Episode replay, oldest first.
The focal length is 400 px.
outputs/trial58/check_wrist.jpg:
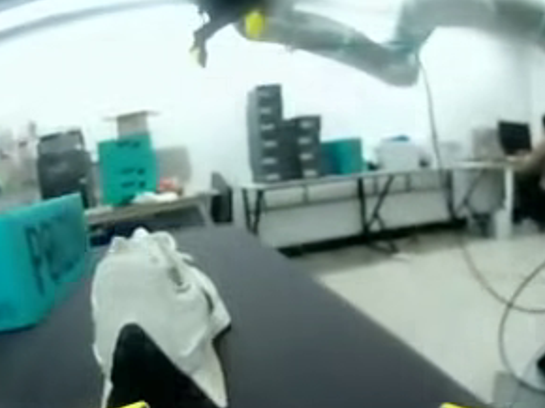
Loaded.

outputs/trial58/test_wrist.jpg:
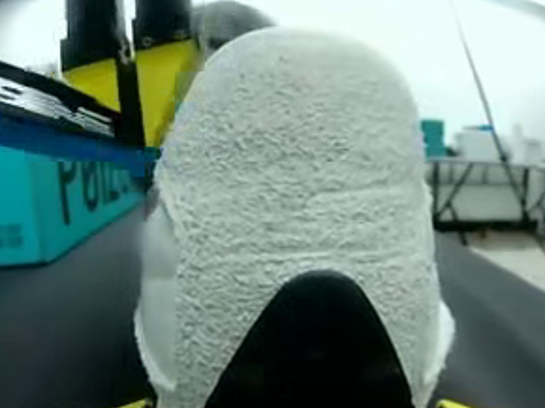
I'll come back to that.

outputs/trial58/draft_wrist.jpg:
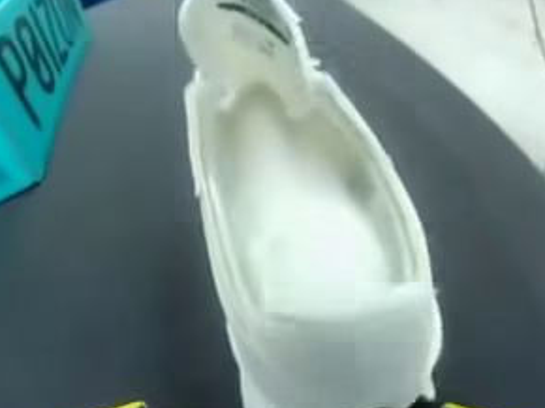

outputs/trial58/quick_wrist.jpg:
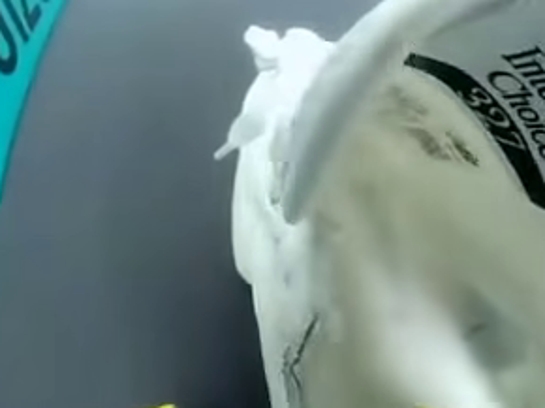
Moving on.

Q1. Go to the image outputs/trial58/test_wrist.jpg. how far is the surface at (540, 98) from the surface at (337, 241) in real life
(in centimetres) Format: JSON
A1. {"estimate_cm": 424}

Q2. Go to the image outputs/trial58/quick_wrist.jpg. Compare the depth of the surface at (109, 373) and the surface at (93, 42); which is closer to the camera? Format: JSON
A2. {"estimate": "surface at (109, 373)"}

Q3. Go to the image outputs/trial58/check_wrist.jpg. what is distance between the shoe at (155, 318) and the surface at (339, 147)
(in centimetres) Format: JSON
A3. {"estimate_cm": 300}

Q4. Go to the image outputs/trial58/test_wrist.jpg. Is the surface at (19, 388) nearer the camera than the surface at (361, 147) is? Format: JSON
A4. {"estimate": false}

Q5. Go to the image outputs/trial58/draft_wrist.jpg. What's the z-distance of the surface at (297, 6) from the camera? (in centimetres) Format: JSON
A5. {"estimate_cm": 51}

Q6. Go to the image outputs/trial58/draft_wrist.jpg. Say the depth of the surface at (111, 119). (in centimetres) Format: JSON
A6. {"estimate_cm": 38}

